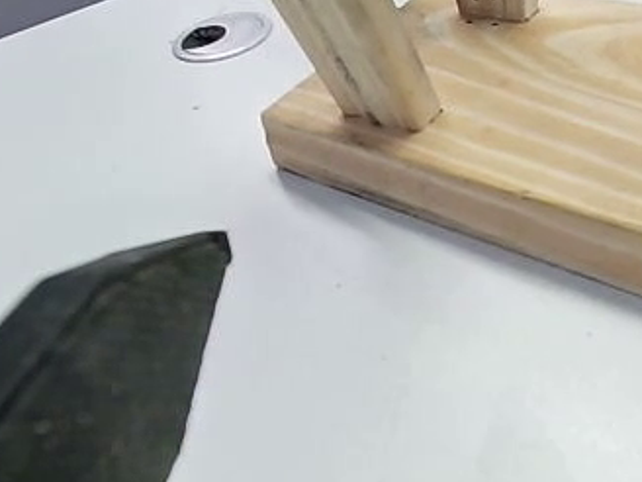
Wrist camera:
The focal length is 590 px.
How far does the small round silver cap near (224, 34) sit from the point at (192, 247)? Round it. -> Going straight from the point at (192, 247) to the small round silver cap near (224, 34) covers 30cm.
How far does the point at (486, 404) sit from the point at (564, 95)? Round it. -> Going straight from the point at (564, 95) to the point at (486, 404) covers 12cm.
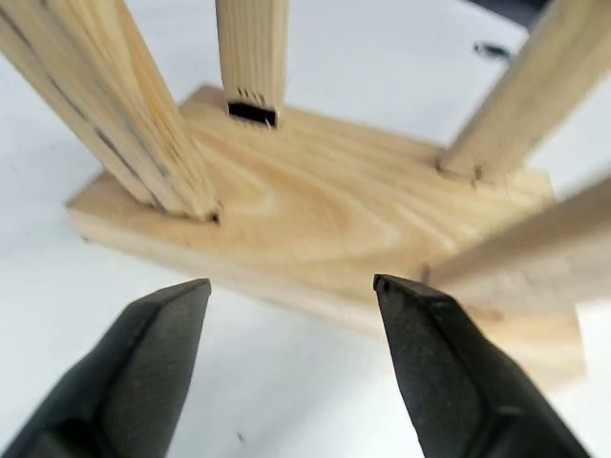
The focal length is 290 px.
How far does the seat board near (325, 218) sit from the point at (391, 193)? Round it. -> Going straight from the point at (391, 193) to the seat board near (325, 218) covers 5cm.
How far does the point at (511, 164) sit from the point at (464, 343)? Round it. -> Going straight from the point at (464, 343) to the point at (511, 164) covers 16cm.
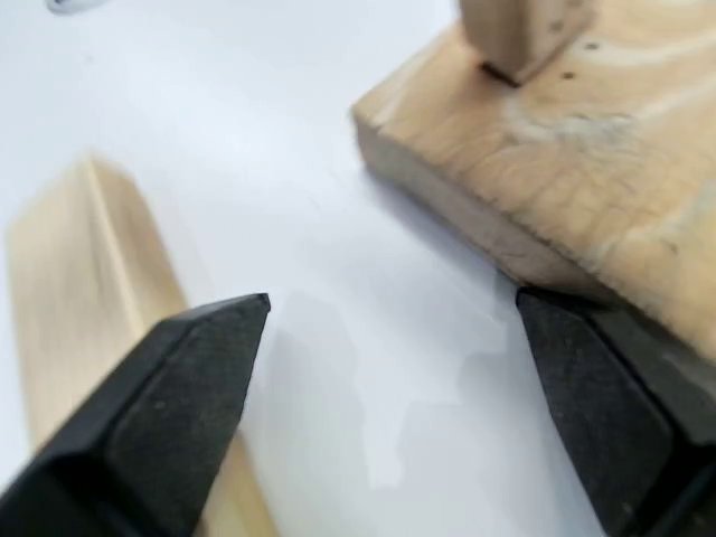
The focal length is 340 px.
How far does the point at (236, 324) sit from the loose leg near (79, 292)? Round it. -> Going straight from the loose leg near (79, 292) to the point at (236, 324) covers 7cm.
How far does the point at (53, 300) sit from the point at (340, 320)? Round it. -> Going straight from the point at (340, 320) to the point at (53, 300) covers 9cm.
